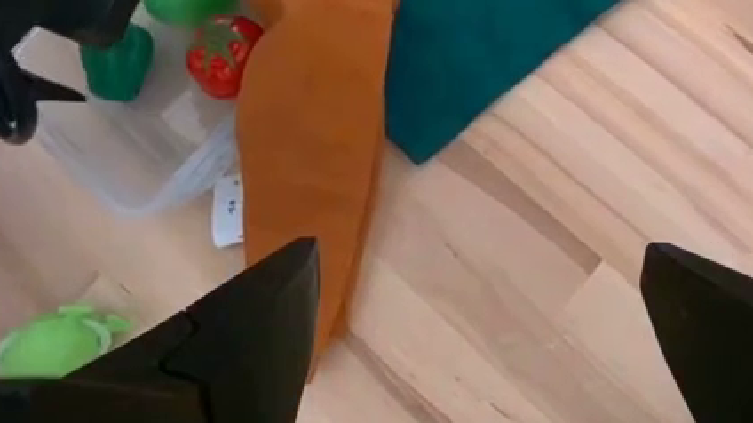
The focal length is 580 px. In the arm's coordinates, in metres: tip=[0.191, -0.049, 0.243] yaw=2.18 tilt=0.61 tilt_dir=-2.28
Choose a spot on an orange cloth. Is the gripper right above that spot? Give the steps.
Orange cloth: at (308, 77)
Going straight down, the gripper lands at: (510, 293)
Error right in the image ≈ -0.104 m
Error up in the image ≈ 0.113 m
Image right, in the arm's axes = (cos(yaw), sin(yaw)) = (cos(2.18), sin(2.18)) = (-0.572, 0.820)
Image up, in the arm's axes = (-sin(yaw), cos(yaw)) = (-0.820, -0.572)
Move = error right * image right + error up * image up = -0.104 * (-0.572, 0.820) + 0.113 * (-0.820, -0.572) = (-0.033, -0.150) m
Target = tip + move = (0.191, -0.049) + (-0.033, -0.150) = (0.158, -0.199) m
Length of the move = sqrt((-0.033)^2 + (-0.150)^2) = 0.154 m
Lined up (within 0.02 m)? 0.154 >= 0.02, so no
